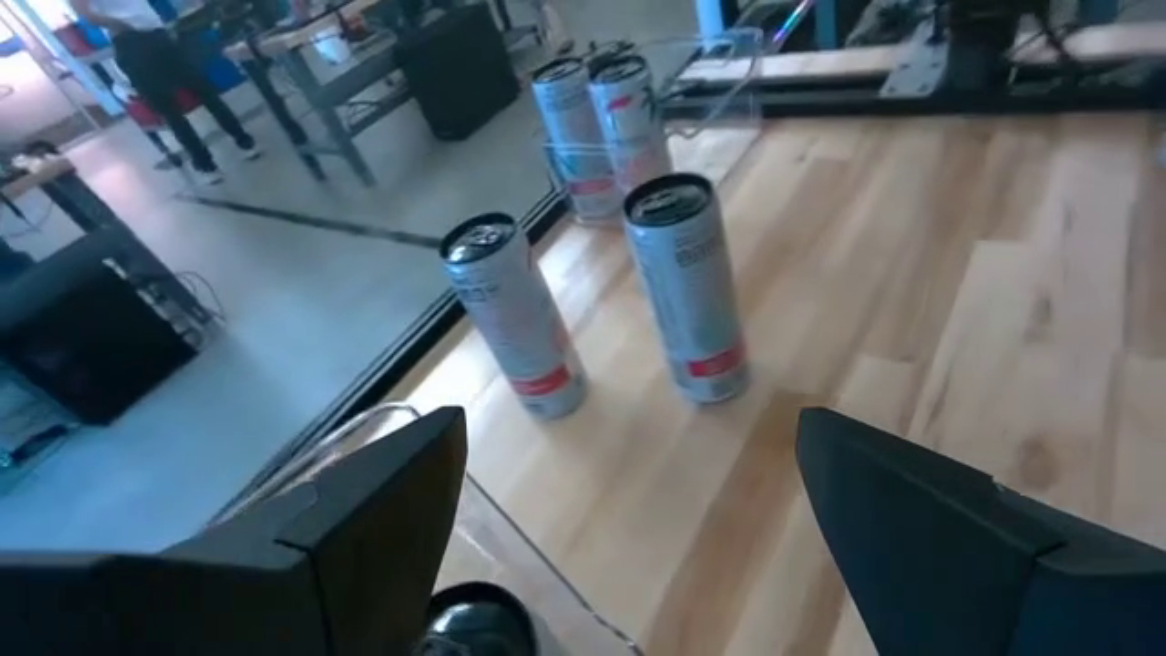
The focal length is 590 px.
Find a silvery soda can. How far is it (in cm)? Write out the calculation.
Location: (622, 92)
Edge pixels: (601, 129), (659, 115)
Apparent size = √((659 - 601)² + (129 - 115)²) = 60 px
Actual size ≈ 5.5 cm
Depth = focal length · actual size / apparent size = 590 · 5.5 / 60 = 54.1 cm
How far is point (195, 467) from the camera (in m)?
2.108
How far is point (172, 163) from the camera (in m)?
4.075
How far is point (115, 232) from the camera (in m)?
2.520
